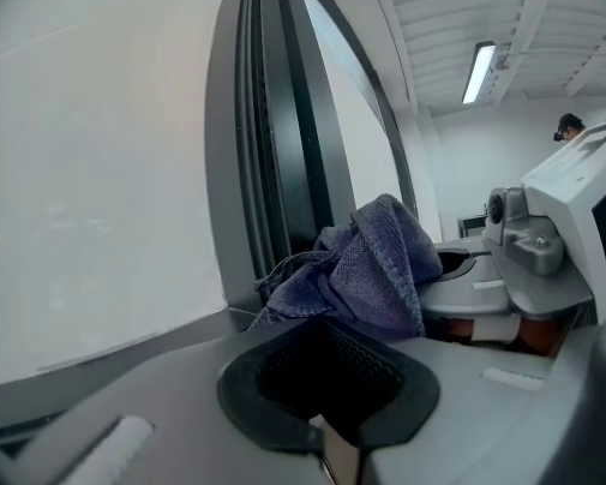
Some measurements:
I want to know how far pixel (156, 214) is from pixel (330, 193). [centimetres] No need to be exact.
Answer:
Estimated: 14 cm.
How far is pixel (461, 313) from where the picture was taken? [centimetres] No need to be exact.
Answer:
That's 6 cm.
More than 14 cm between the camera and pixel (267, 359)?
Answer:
no
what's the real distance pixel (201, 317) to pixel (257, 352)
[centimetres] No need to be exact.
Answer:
Somewhere around 11 cm.
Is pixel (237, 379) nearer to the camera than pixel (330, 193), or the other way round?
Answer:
pixel (237, 379)
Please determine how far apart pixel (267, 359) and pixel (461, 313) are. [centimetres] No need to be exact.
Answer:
Just about 9 cm.
